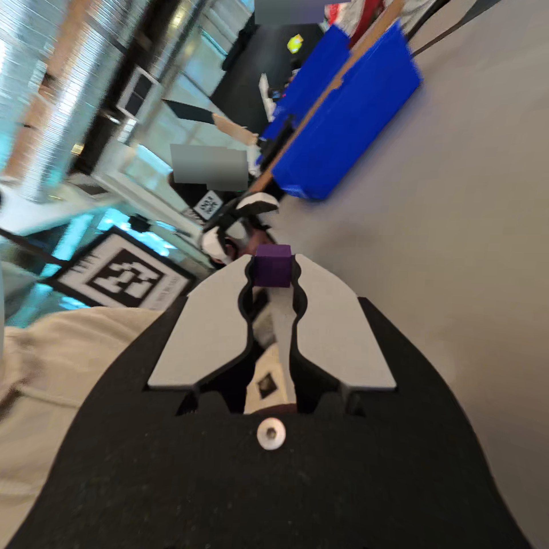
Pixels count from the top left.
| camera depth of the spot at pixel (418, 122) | 345mm |
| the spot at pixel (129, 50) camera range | 3406mm |
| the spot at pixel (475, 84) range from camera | 284mm |
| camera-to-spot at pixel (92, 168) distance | 4101mm |
